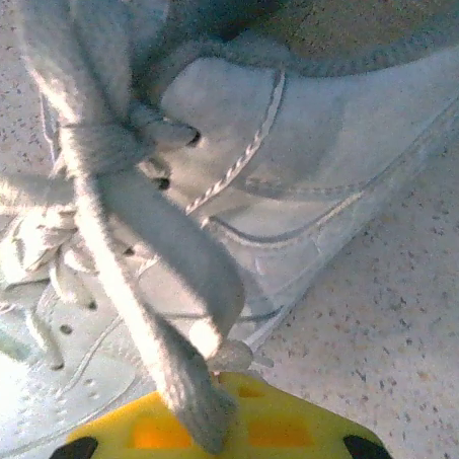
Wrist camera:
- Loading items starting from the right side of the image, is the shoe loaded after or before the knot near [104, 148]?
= before
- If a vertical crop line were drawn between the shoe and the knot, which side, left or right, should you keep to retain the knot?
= left
